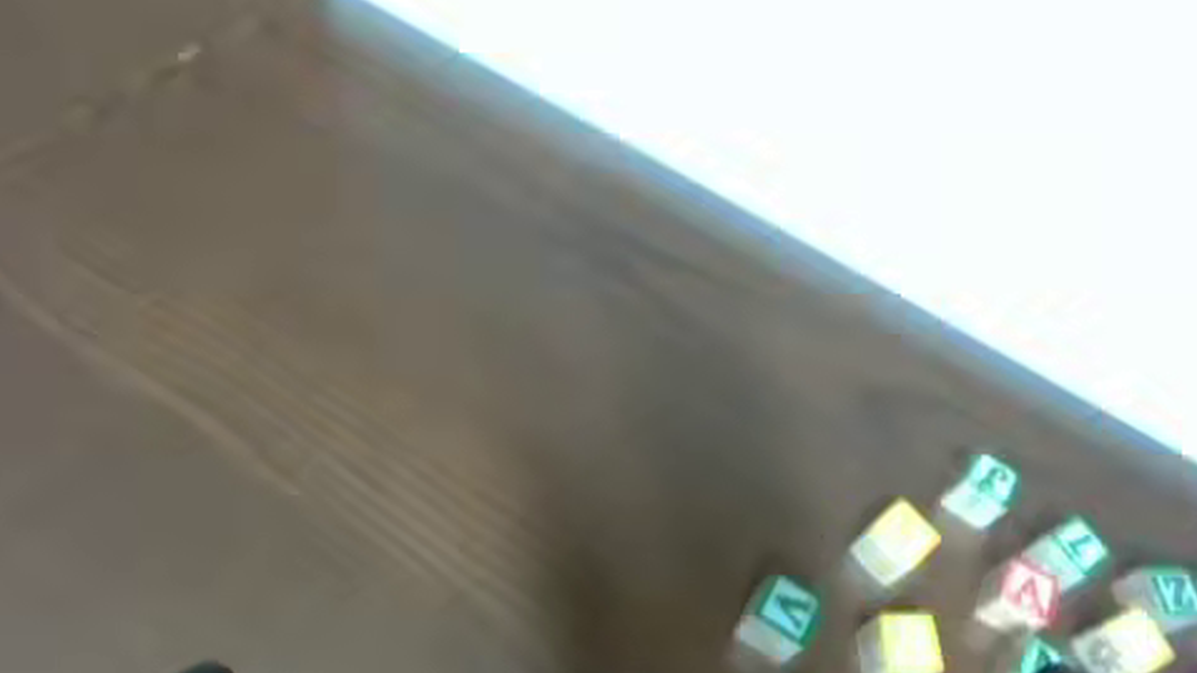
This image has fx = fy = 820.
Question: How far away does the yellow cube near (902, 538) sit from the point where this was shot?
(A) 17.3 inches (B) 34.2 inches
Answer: A

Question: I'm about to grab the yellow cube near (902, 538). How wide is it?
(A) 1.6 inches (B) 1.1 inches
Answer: A

